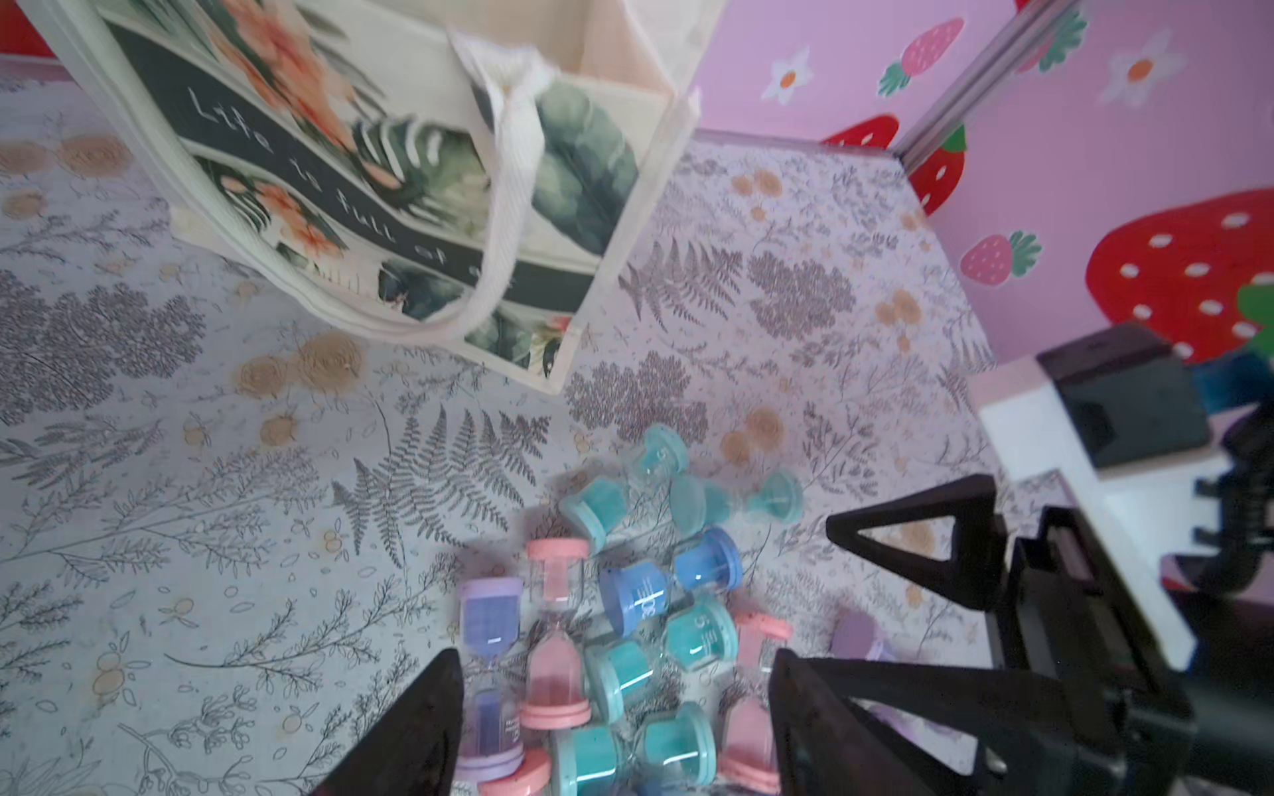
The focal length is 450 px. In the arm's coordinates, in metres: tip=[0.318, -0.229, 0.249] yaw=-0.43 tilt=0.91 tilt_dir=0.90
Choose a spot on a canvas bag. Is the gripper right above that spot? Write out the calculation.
Canvas bag: at (426, 156)
Where the gripper would land: (520, 634)
Offset right in the picture ≈ -0.069 m
Offset up in the picture ≈ 0.169 m
Picture right, in the arm's axes = (cos(yaw), sin(yaw)) = (cos(-0.43), sin(-0.43)) = (0.909, -0.417)
Picture up, in the arm's axes = (-sin(yaw), cos(yaw)) = (0.417, 0.909)
Move = offset right × picture right + offset up × picture up = -0.069 × (0.909, -0.417) + 0.169 × (0.417, 0.909) = (0.008, 0.182) m
Target = tip + move = (0.318, -0.229) + (0.008, 0.182) = (0.326, -0.047) m
Length of the move = √(0.008² + 0.182²) = 0.182 m
Lined up (within 0.02 m)? 0.182 ≥ 0.02, so no
